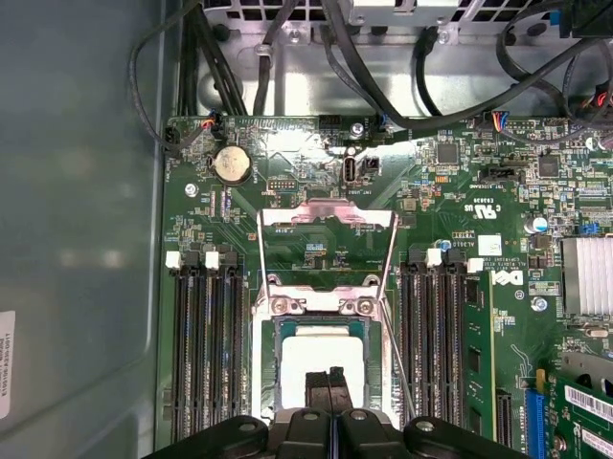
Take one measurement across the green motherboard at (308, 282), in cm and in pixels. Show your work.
True span ≈ 22.6 cm
Opposite edges: (161, 279), (565, 289)
Apparent span = √((565 - 161)² + (289 - 279)²) = 404 px
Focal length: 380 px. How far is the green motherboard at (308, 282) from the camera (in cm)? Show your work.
Distance = focal length · true span / apparent span = 380 · 22.6 / 404 = 21.3 cm
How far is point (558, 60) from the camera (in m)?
0.200
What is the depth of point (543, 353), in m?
0.207
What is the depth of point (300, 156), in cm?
21.8
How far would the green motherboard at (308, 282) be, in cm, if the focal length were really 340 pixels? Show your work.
Distance = focal length · true span / apparent span = 340 · 22.6 / 404 = 19.0 cm
